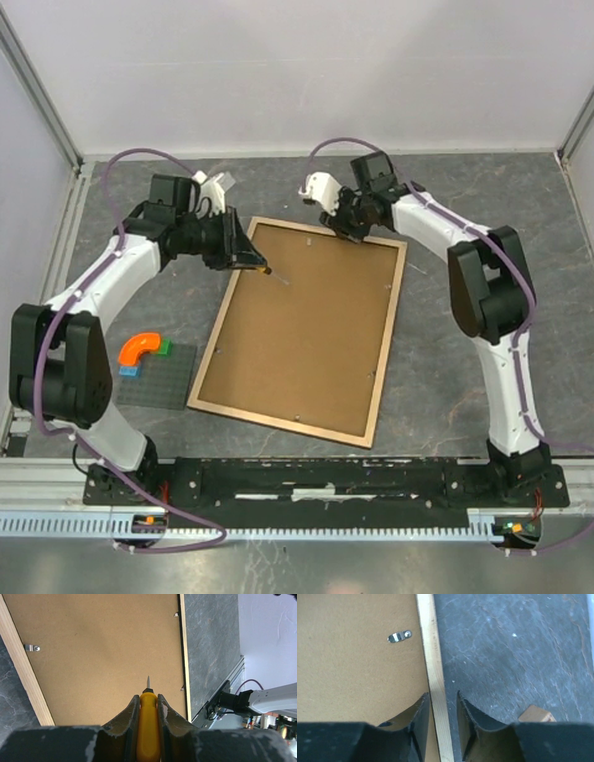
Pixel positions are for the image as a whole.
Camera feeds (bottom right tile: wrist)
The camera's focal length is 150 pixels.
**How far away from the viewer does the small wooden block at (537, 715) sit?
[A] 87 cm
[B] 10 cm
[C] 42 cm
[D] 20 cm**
[D] 20 cm

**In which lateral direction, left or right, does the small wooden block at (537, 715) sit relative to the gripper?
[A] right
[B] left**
[A] right

